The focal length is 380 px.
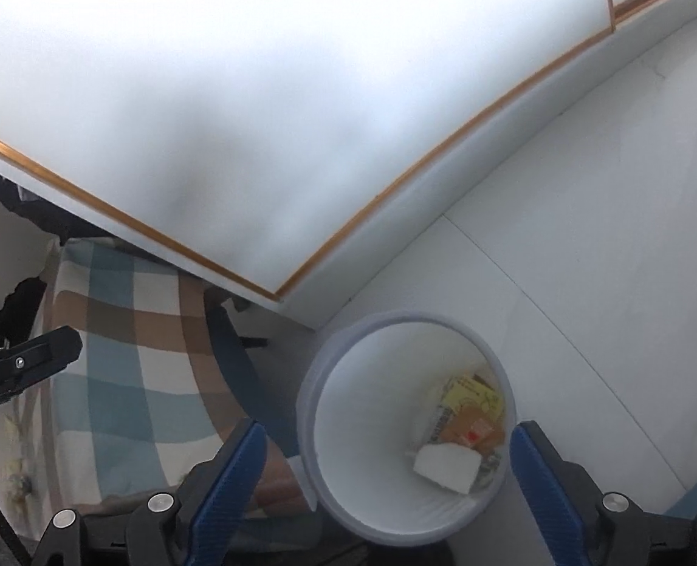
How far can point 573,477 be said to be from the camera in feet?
0.219

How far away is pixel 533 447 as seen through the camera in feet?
0.269

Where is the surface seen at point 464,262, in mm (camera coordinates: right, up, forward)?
(173, 33, 544)

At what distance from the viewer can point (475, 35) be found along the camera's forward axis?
0.384m

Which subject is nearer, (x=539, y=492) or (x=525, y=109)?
(x=539, y=492)

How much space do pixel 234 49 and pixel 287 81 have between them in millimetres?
69

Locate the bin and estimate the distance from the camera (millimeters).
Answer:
(314,388), 337 millimeters

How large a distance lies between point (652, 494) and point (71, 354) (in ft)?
2.108

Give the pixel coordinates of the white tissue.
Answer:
(447,467)

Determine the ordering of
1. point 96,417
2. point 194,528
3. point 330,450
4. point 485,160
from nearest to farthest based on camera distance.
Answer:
point 194,528 < point 96,417 < point 330,450 < point 485,160

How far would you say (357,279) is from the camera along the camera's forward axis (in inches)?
23.93

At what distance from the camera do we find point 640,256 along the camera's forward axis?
39.4cm

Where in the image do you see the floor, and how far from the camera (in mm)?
[653, 279], 373 mm

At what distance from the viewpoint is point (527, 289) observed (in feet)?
1.556

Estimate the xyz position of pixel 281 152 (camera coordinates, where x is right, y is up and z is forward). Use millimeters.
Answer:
(-78, 150, 407)

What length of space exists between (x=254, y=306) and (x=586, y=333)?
0.617 metres

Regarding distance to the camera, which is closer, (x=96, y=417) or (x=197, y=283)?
(x=96, y=417)

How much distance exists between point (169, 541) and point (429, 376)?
0.421 metres

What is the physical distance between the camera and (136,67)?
0.866ft

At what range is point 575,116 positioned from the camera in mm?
527
